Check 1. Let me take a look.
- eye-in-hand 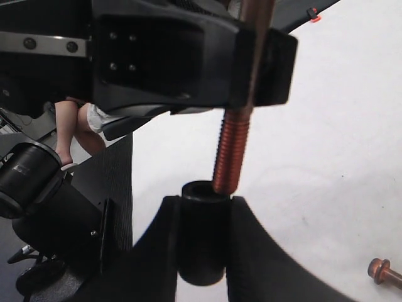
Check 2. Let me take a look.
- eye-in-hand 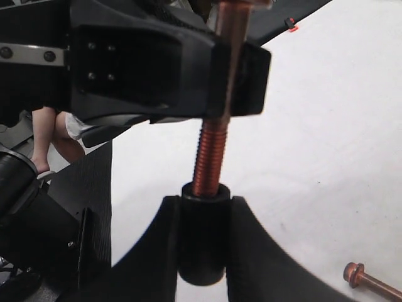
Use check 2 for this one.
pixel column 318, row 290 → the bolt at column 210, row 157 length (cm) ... 4.8
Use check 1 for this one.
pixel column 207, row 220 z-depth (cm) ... 10.5
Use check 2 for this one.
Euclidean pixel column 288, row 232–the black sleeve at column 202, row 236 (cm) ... 22.1
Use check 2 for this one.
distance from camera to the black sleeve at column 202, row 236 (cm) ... 10.5
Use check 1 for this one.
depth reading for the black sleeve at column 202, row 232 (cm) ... 10.6
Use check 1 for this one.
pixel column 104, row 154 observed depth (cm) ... 67.8
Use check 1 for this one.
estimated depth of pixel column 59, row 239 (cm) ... 43.5
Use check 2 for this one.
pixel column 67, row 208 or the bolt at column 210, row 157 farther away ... pixel column 67, row 208
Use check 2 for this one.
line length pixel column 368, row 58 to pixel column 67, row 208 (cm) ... 54.5
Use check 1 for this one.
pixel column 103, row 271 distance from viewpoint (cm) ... 39.9
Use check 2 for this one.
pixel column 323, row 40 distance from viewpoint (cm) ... 55.0
